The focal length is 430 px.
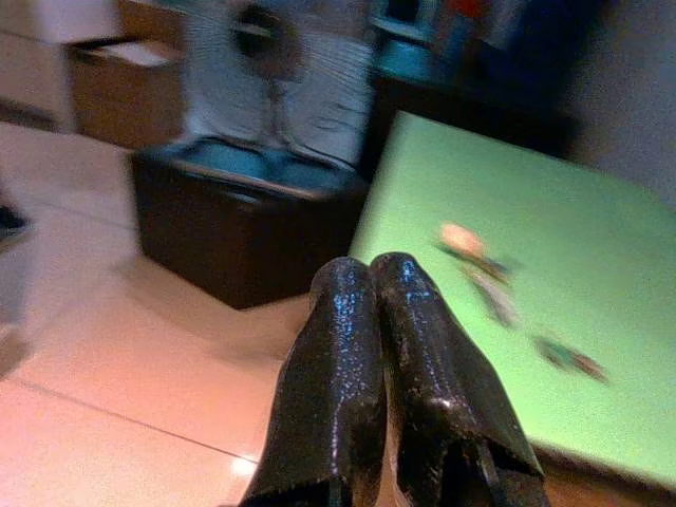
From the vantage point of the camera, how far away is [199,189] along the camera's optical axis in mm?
881

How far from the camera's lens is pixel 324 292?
8.2cm

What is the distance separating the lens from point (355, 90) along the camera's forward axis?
40.77 inches

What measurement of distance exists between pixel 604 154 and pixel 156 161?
3.070 ft

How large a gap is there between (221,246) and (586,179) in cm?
72.9

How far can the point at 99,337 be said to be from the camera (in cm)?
88.0

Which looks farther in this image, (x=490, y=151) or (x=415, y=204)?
(x=490, y=151)

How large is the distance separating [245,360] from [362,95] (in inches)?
26.68

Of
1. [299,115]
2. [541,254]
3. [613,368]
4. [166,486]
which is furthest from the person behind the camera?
[299,115]

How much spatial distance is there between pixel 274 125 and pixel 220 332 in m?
0.468

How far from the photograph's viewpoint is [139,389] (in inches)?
32.32

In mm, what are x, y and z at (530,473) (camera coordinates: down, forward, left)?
(31, 59, -27)

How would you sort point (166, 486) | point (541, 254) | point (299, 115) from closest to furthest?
point (541, 254)
point (166, 486)
point (299, 115)

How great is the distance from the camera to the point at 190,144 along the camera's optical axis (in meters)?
0.980

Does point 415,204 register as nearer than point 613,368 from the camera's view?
No

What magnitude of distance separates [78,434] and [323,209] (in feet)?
2.031

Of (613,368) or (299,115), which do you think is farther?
(299,115)

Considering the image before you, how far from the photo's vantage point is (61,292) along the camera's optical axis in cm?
94.1

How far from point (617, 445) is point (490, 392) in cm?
31.8

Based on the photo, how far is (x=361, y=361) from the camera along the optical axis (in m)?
0.063

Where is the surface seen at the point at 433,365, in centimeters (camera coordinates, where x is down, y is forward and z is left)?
(1.7, 6.3, -1.4)

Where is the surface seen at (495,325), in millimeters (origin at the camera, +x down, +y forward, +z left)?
(63, 371, -136)

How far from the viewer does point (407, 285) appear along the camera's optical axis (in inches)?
3.14
